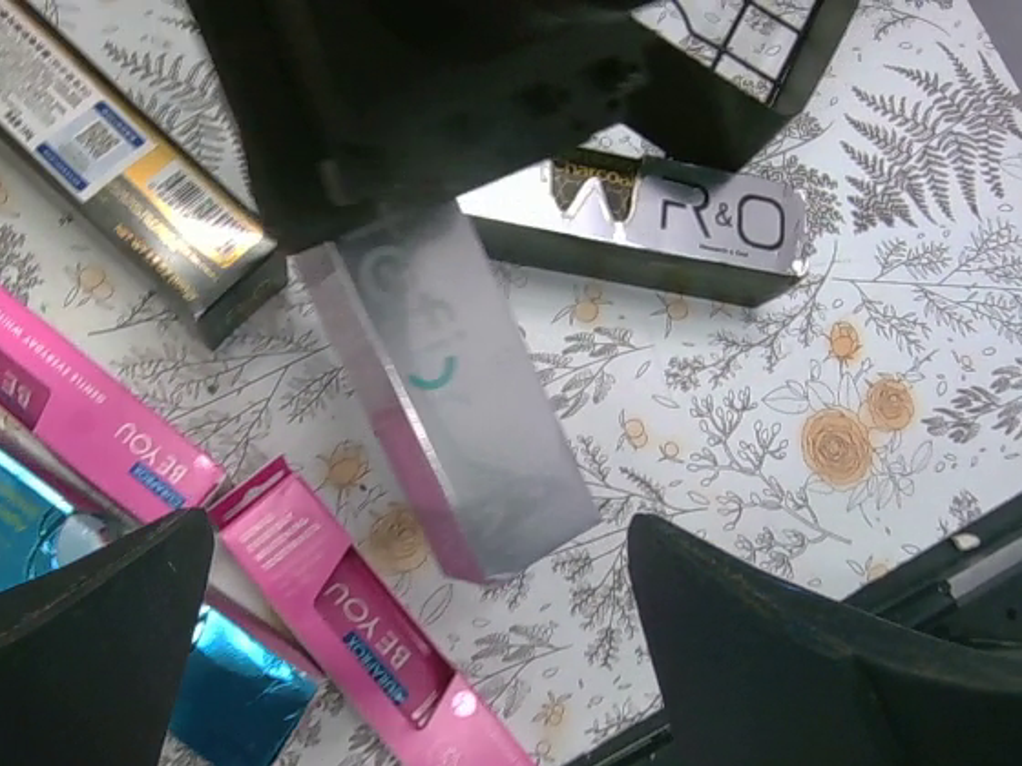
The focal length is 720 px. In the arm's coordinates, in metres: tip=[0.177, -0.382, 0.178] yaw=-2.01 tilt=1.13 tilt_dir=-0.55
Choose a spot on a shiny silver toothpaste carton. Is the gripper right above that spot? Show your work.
Shiny silver toothpaste carton: pixel (670, 227)
Going straight down, the gripper lands at: (341, 569)
Offset right in the image ≈ 0.133 m
Offset up in the image ≈ 0.145 m
Image right, in the arm's axes = (cos(yaw), sin(yaw)) = (cos(-2.01), sin(-2.01)) = (-0.425, -0.905)
Image up, in the arm's axes = (-sin(yaw), cos(yaw)) = (0.905, -0.425)
Move = offset right × image right + offset up × image up = 0.133 × (-0.425, -0.905) + 0.145 × (0.905, -0.425) = (0.075, -0.182) m
Target = tip + move = (0.177, -0.382) + (0.075, -0.182) = (0.252, -0.564) m
Length of the move = √(0.075² + (-0.182)²) = 0.197 m
Lined up (within 0.02 m)? 0.197 ≥ 0.02, so no
